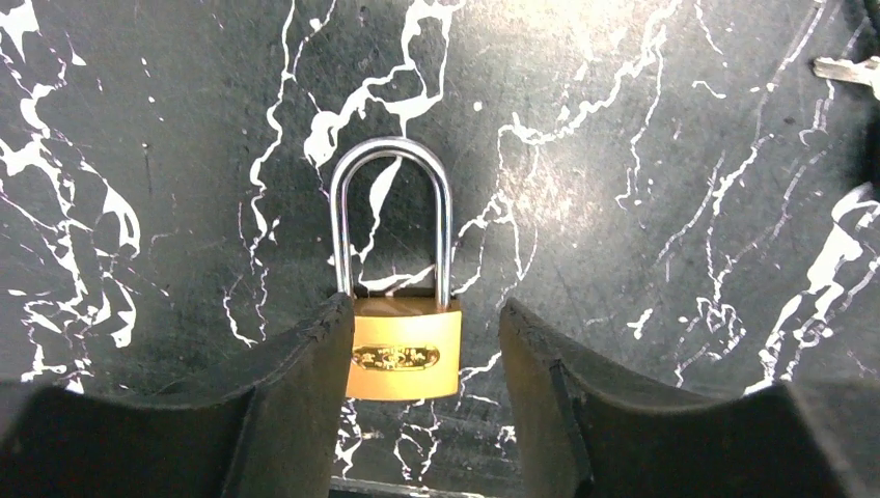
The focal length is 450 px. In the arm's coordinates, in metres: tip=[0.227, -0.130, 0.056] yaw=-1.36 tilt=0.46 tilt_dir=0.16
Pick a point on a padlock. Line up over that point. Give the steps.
Padlock: at (408, 327)
Going straight down, the gripper lands at: (423, 254)
Gap right in the picture: about -0.007 m
Gap up in the picture: about -0.026 m
Picture right, in the arm's axes = (cos(yaw), sin(yaw)) = (cos(-1.36), sin(-1.36)) = (0.209, -0.978)
Picture up, in the arm's axes = (-sin(yaw), cos(yaw)) = (0.978, 0.209)
Move = gap right * picture right + gap up * picture up = -0.007 * (0.209, -0.978) + (-0.026) * (0.978, 0.209) = (-0.027, 0.001) m
Target = tip + move = (0.227, -0.130) + (-0.027, 0.001) = (0.200, -0.129) m
Distance to move = sqrt((-0.027)^2 + 0.001^2) = 0.027 m
Already lined up (within 0.02 m)? 0.027 >= 0.02, so no
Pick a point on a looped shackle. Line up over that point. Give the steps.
Looped shackle: at (389, 145)
Going straight down, the gripper lands at: (423, 254)
Gap right in the picture: about -0.013 m
Gap up in the picture: about 0.047 m
Picture right, in the arm's axes = (cos(yaw), sin(yaw)) = (cos(-1.36), sin(-1.36)) = (0.209, -0.978)
Picture up, in the arm's axes = (-sin(yaw), cos(yaw)) = (0.978, 0.209)
Move = gap right * picture right + gap up * picture up = -0.013 * (0.209, -0.978) + 0.047 * (0.978, 0.209) = (0.043, 0.023) m
Target = tip + move = (0.227, -0.130) + (0.043, 0.023) = (0.270, -0.107) m
Distance to move = sqrt(0.043^2 + 0.023^2) = 0.049 m
Already lined up (within 0.02 m)? 0.049 >= 0.02, so no
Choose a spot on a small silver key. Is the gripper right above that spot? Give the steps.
Small silver key: at (839, 70)
Going straight down, the gripper lands at: (423, 254)
Gap right in the picture: about 0.145 m
Gap up in the picture: about 0.072 m
Picture right, in the arm's axes = (cos(yaw), sin(yaw)) = (cos(-1.36), sin(-1.36)) = (0.209, -0.978)
Picture up, in the arm's axes = (-sin(yaw), cos(yaw)) = (0.978, 0.209)
Move = gap right * picture right + gap up * picture up = 0.145 * (0.209, -0.978) + 0.072 * (0.978, 0.209) = (0.101, -0.127) m
Target = tip + move = (0.227, -0.130) + (0.101, -0.127) = (0.328, -0.257) m
Distance to move = sqrt(0.101^2 + (-0.127)^2) = 0.162 m
Lined up (within 0.02 m)? 0.162 >= 0.02, so no
